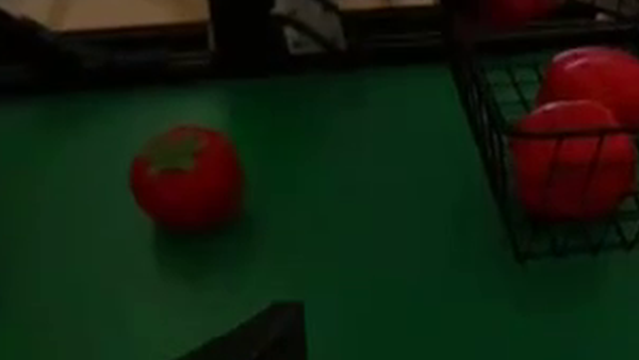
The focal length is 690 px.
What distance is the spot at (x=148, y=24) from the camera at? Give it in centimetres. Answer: 70.0 cm
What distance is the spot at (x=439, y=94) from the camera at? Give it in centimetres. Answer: 59.6 cm
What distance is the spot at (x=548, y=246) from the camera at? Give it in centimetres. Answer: 45.4 cm
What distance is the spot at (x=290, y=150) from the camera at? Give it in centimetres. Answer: 54.8 cm
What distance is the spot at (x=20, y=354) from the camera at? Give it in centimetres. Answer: 42.2 cm
